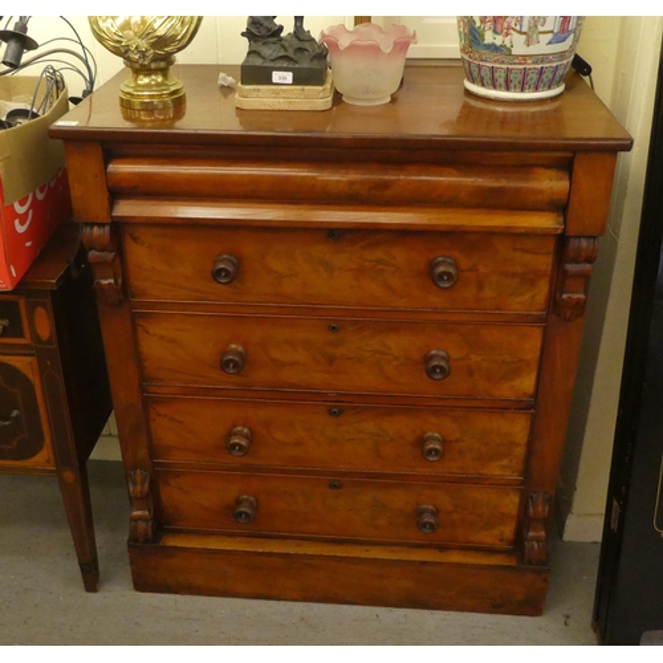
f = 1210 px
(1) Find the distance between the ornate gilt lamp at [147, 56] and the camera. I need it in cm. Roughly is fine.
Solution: 252 centimetres.
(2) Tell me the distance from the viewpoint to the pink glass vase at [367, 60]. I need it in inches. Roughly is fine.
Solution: 99 inches.
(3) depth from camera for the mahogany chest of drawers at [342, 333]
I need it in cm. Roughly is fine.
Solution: 264 centimetres.
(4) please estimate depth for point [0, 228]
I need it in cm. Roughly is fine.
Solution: 254 centimetres.
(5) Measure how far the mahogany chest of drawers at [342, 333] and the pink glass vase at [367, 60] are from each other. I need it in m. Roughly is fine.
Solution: 0.58 metres.
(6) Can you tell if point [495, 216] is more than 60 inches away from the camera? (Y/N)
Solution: Y.
